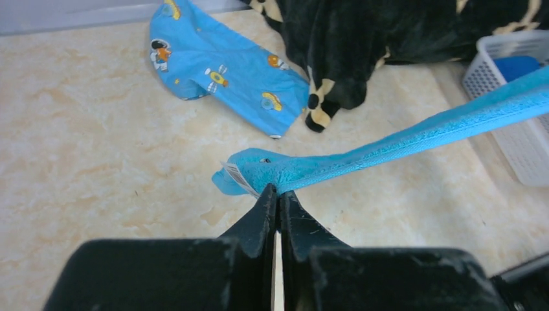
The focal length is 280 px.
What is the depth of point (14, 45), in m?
0.544
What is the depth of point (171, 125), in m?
0.525
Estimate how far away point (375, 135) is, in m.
0.583
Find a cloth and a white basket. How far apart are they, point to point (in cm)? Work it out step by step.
Cloth: at (208, 61), depth ≈ 53.6 cm
White basket: at (523, 137), depth ≈ 56.5 cm
Gap in the image plane ≈ 65.1 cm
Depth gap = 56.5 - 53.6 = 2.9 cm
Distance = sqrt(gap in the image plane^2 + depth gap^2) = sqrt(65.1^2 + 2.9^2) = 65.2 cm
